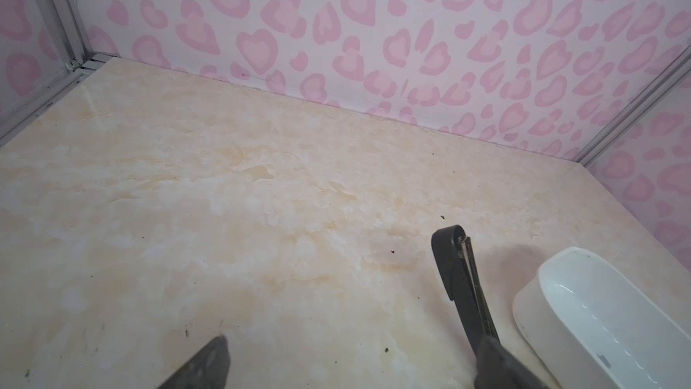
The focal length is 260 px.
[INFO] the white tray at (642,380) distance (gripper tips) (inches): 17.7
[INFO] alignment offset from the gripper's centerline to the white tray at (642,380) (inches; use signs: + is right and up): [14.2, -9.3]
